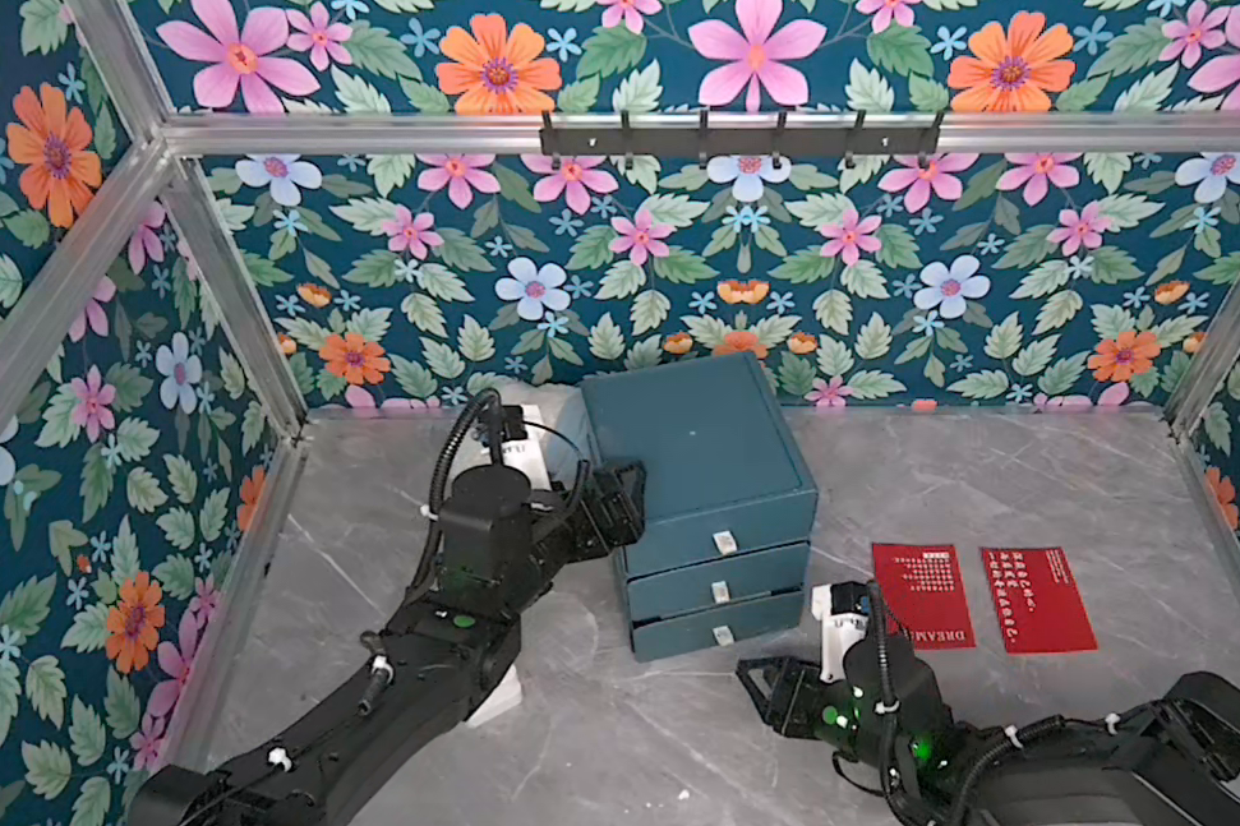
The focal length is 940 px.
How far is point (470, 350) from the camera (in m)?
1.18
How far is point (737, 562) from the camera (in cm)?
89.0
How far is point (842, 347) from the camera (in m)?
1.19
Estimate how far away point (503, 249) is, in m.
1.07
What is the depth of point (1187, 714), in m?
0.55
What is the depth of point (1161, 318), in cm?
115.5
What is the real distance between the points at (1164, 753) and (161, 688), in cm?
95.0
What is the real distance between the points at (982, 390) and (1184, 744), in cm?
76.8
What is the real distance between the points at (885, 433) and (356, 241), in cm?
67.9
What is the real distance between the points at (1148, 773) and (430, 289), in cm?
91.8
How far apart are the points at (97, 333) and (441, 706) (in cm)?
58.5
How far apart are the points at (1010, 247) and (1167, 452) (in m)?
0.35
